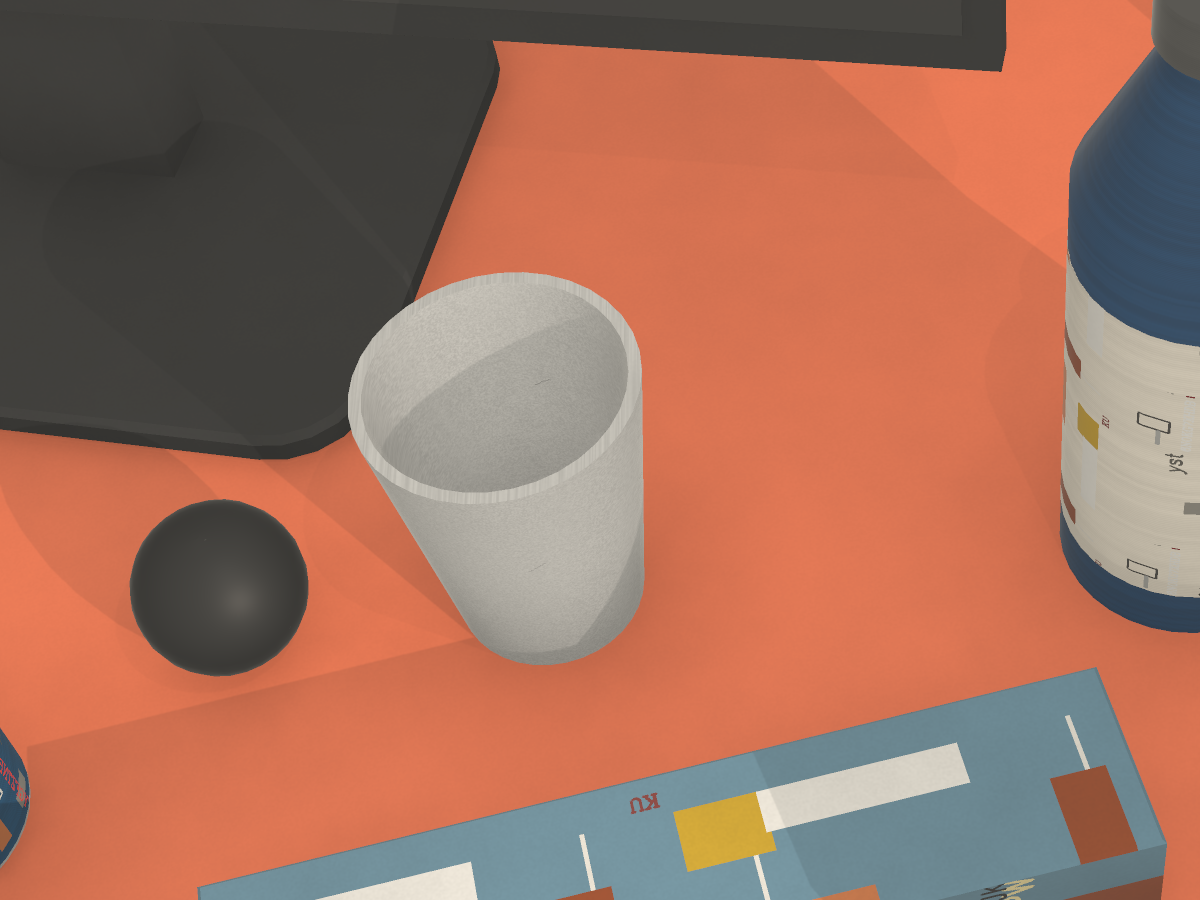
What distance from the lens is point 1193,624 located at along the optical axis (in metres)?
0.515

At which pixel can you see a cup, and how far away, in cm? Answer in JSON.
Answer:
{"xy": [510, 423], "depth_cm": 53.9}

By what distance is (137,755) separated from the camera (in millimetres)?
540

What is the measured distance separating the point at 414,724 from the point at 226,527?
6.5 cm

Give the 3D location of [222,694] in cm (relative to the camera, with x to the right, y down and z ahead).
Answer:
(-9.3, 6.0, 54.7)

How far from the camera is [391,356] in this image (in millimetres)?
506

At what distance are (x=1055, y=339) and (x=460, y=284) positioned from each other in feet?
0.540

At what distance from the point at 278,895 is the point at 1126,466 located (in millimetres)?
202

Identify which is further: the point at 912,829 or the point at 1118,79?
the point at 1118,79

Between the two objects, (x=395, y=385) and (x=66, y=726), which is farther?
(x=66, y=726)

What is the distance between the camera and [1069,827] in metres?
0.450

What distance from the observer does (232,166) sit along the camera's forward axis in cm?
64.8

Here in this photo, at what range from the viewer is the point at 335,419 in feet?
1.918

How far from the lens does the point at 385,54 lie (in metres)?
0.669

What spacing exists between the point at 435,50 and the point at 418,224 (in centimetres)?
7.2

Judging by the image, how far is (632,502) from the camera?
505mm

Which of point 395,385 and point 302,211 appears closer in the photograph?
point 395,385

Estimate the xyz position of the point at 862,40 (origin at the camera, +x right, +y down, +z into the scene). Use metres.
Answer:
(0.062, -0.097, 0.528)
